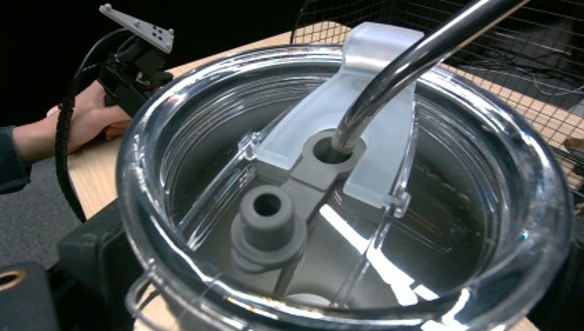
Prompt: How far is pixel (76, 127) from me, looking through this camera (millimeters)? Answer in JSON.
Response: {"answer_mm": 342}

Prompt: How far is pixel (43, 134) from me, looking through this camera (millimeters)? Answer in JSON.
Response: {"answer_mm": 357}

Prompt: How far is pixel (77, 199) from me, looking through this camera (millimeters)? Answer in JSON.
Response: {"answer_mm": 334}

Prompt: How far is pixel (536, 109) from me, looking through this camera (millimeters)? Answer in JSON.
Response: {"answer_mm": 432}

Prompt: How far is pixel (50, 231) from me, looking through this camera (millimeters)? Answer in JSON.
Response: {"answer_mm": 1079}

